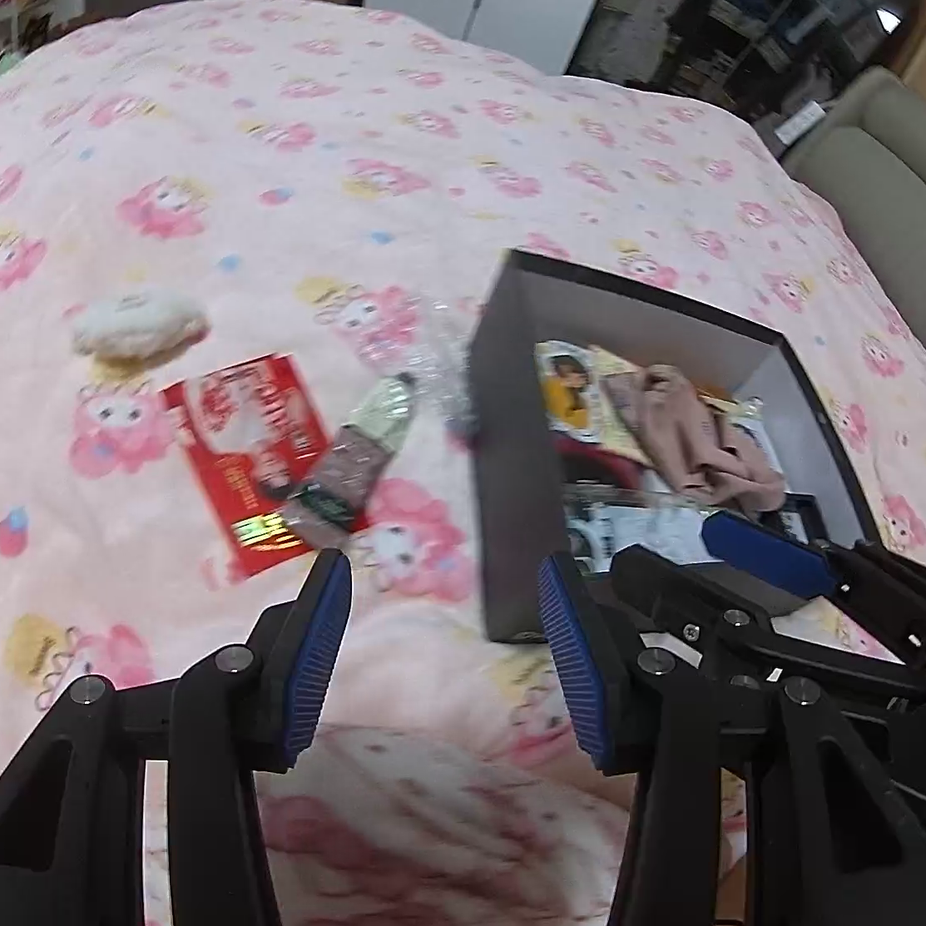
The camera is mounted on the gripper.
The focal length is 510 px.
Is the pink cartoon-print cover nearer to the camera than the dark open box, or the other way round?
the dark open box
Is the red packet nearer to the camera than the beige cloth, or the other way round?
the red packet
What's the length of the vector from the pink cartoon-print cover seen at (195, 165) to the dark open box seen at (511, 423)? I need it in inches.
16.0 inches
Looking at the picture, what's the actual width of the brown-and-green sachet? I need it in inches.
1.4 inches
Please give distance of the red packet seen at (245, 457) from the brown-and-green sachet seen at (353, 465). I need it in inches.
2.7 inches
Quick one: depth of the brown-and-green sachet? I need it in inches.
12.0 inches
